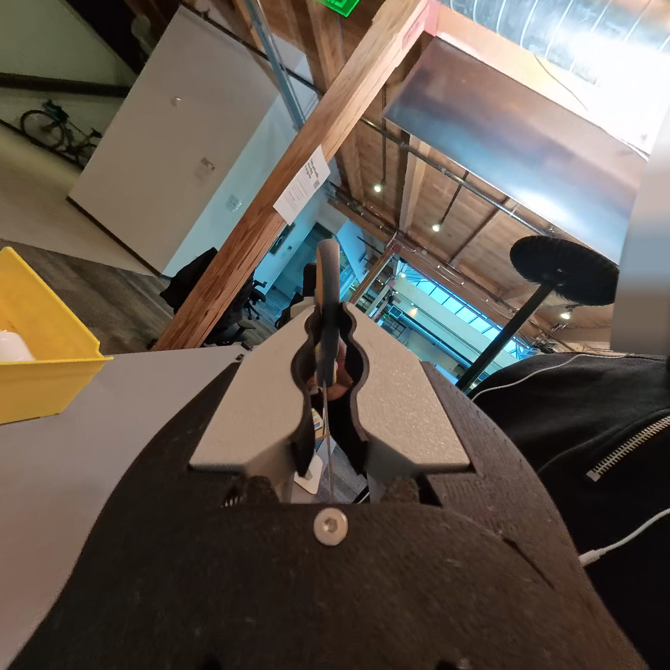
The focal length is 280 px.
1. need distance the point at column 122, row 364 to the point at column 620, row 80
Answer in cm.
about 210.4 cm
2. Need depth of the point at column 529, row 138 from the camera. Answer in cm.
about 159.5 cm
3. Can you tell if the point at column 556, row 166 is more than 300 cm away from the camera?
no
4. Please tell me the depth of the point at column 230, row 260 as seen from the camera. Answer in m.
about 1.719 m
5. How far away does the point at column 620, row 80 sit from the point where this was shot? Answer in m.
about 1.112 m
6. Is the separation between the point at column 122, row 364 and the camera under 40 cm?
no
